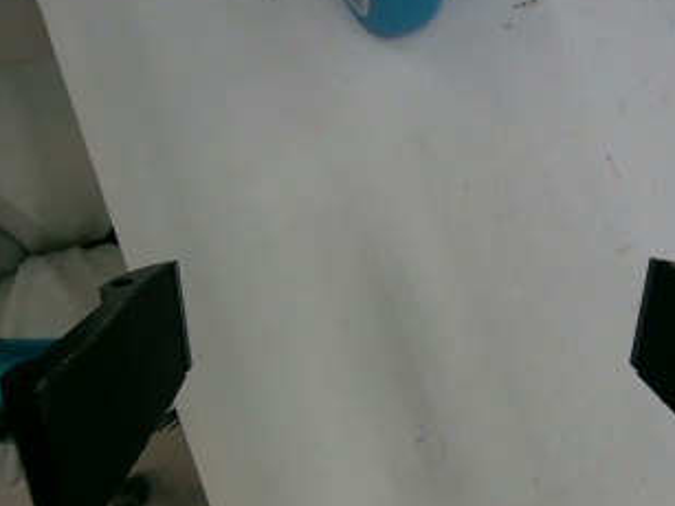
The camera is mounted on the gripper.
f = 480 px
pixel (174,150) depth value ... 24.8 cm.
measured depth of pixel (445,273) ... 22.6 cm.
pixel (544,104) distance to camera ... 23.4 cm.
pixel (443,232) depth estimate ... 22.9 cm.
